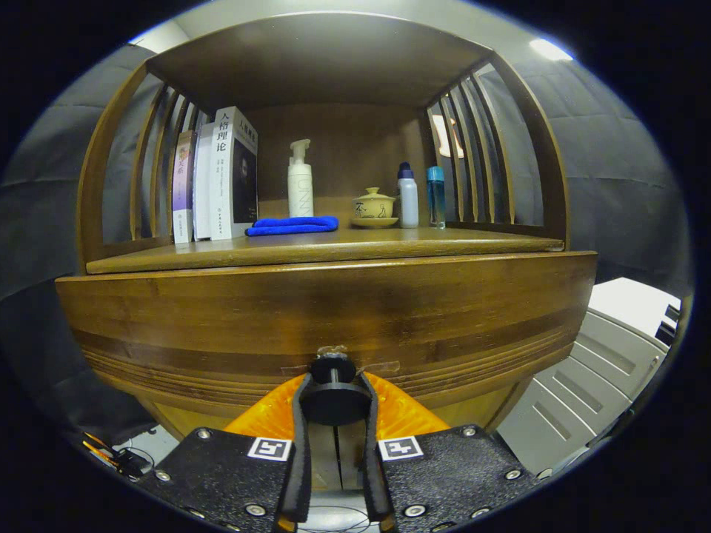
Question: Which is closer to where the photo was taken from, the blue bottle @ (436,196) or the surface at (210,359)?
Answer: the surface at (210,359)

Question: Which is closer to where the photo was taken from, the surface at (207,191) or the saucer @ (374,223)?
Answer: the surface at (207,191)

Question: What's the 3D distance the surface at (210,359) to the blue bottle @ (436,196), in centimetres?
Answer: 47.1 cm

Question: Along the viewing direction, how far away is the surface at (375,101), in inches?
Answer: 18.0 in

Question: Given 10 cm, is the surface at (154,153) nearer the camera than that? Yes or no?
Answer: no

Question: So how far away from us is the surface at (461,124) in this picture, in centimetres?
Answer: 35.7 cm

